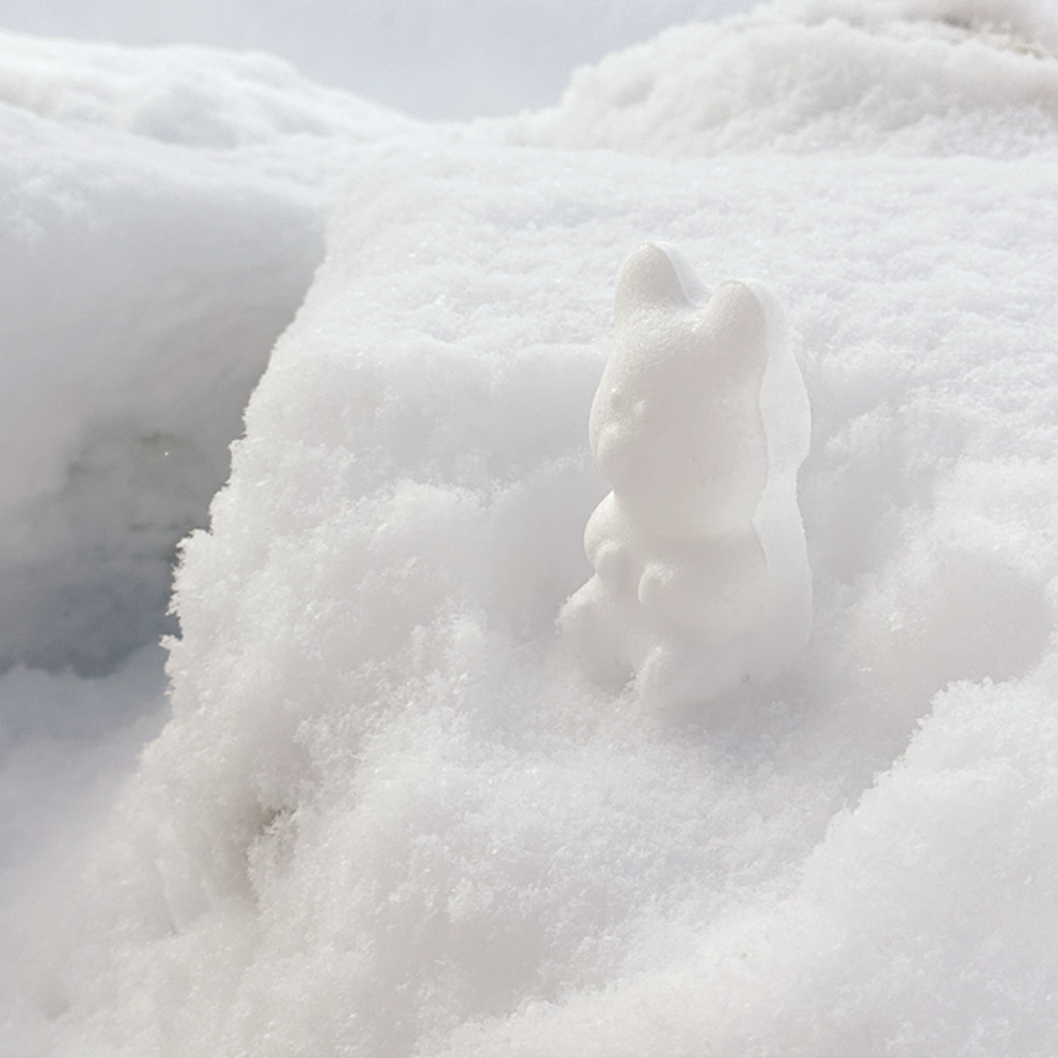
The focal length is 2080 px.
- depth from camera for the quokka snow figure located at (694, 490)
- 45.1cm
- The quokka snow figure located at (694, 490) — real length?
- 10.0cm
